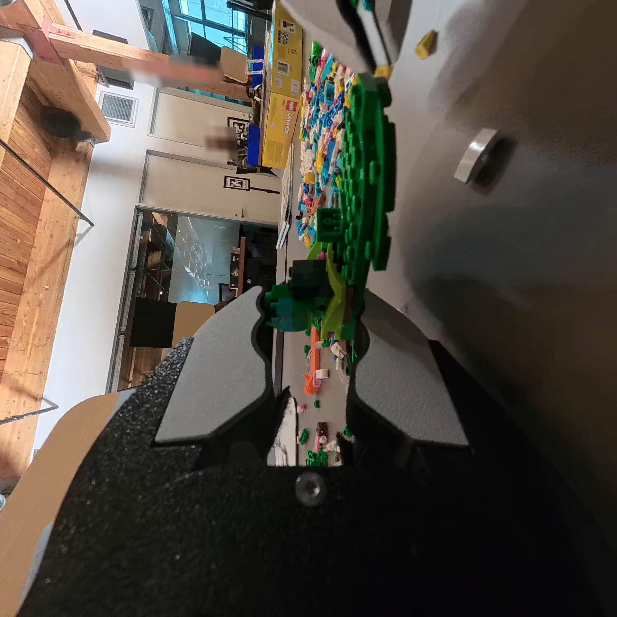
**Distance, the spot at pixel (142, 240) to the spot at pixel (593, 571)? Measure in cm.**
The 3D distance between the spot at pixel (142, 240) and the spot at pixel (593, 571) comes to 464.1 cm.

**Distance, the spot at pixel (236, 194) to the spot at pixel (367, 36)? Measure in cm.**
The 3D distance between the spot at pixel (236, 194) and the spot at pixel (367, 36) comes to 469.1 cm.

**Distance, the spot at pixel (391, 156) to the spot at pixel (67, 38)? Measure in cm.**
The 3D distance between the spot at pixel (391, 156) and the spot at pixel (67, 38) comes to 454.6 cm.

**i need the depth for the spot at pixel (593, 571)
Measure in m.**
Measured from the camera, the spot at pixel (593, 571) is 0.060 m away.

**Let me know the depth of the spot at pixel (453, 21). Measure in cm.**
Along the camera's viewing axis, the spot at pixel (453, 21) is 11.7 cm out.

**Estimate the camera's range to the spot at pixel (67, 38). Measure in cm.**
Along the camera's viewing axis, the spot at pixel (67, 38) is 267.6 cm out.

